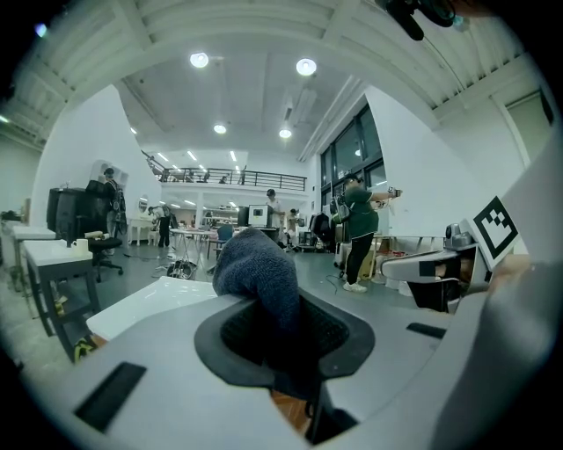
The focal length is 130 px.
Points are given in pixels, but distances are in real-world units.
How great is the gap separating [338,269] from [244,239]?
112.39 inches

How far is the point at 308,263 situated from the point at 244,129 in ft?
17.098

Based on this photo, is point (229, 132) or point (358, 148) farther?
point (229, 132)

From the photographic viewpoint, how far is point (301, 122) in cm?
419.0

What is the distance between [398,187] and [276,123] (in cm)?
444.7

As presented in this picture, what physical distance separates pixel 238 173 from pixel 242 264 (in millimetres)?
6002

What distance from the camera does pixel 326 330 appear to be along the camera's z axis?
0.068 m

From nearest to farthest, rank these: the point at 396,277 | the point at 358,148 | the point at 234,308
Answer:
1. the point at 234,308
2. the point at 396,277
3. the point at 358,148

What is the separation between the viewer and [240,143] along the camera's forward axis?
514.5cm

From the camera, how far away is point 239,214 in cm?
273.8

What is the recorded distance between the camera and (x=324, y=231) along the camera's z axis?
4.308 m

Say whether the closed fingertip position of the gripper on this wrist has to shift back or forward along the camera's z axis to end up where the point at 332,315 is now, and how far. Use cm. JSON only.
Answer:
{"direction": "back", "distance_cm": 4.6}

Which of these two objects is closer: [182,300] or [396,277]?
[396,277]

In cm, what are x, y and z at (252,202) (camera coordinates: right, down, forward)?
(-114.6, -83.5, 544.5)

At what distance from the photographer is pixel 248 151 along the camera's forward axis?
18.240 ft

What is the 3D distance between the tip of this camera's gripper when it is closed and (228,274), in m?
0.051

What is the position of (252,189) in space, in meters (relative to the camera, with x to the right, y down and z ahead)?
(-1.070, -1.337, 5.212)

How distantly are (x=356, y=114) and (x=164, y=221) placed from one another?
254.02 inches

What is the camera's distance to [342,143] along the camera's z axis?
4124 mm

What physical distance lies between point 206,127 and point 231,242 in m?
6.077

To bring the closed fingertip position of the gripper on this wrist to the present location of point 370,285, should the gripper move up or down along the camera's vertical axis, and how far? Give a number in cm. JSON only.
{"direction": "down", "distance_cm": 90.8}

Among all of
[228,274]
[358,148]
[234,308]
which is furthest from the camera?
[358,148]

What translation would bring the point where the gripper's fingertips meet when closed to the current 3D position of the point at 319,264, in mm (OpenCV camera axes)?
(897, 886, 2756)

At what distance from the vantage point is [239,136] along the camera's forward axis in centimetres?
478.2

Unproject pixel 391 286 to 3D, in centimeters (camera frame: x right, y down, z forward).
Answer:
(164.3, 95.3, 151.7)

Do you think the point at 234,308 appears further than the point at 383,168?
No

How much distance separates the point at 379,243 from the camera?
80.85 inches
